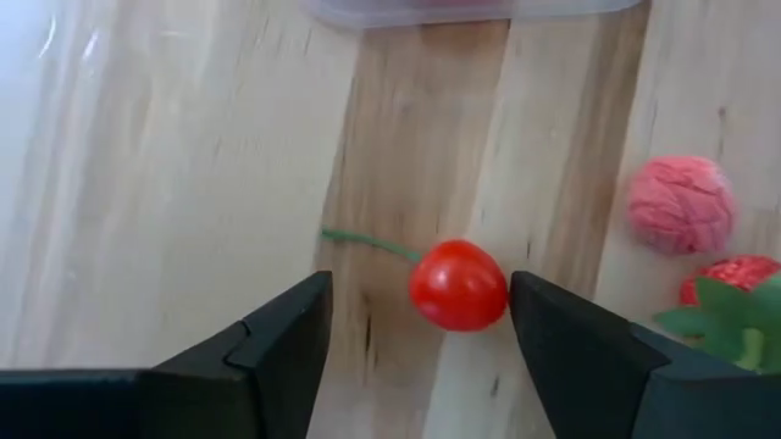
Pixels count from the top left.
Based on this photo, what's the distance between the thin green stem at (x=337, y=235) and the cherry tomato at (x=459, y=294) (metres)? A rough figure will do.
0.04 m.
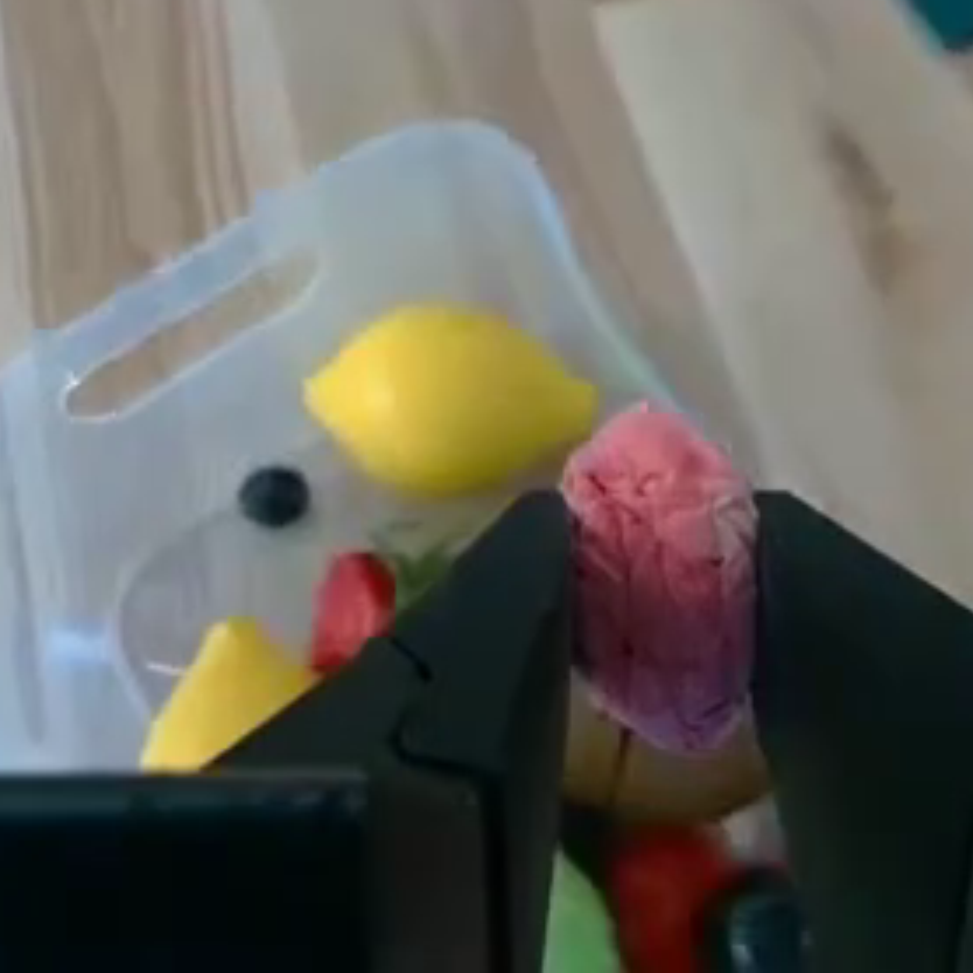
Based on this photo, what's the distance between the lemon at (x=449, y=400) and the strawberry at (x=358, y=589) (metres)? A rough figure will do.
0.04 m.
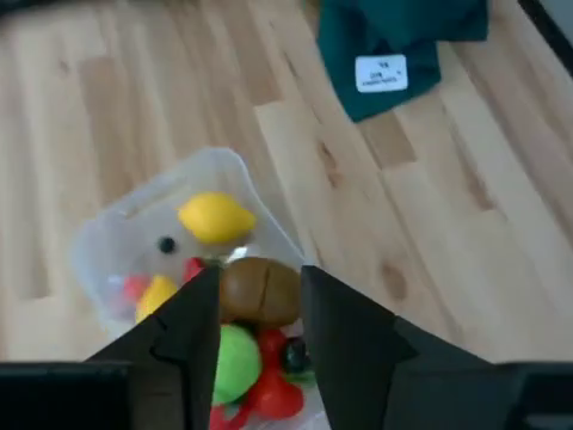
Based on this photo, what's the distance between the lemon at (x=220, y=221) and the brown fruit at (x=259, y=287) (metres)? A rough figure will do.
0.06 m.
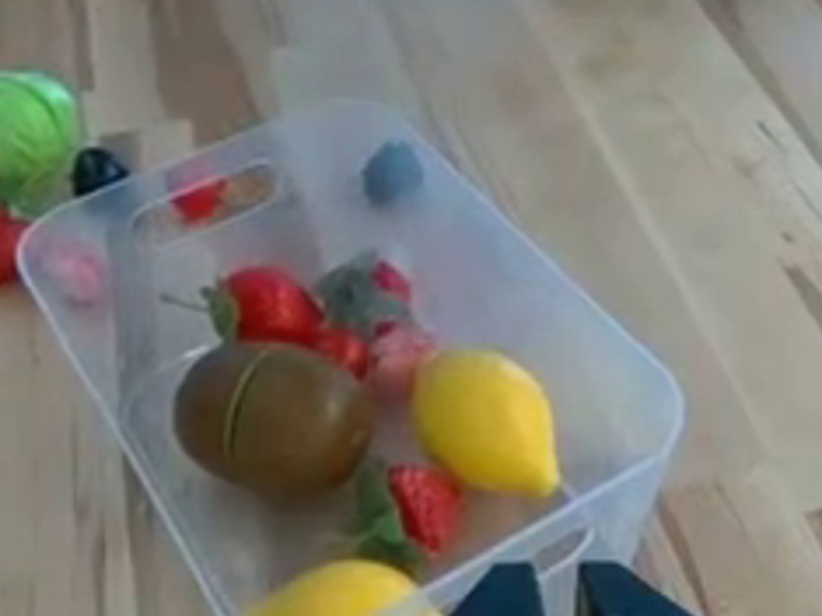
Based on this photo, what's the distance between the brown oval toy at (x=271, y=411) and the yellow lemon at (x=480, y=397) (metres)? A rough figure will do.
0.07 m.
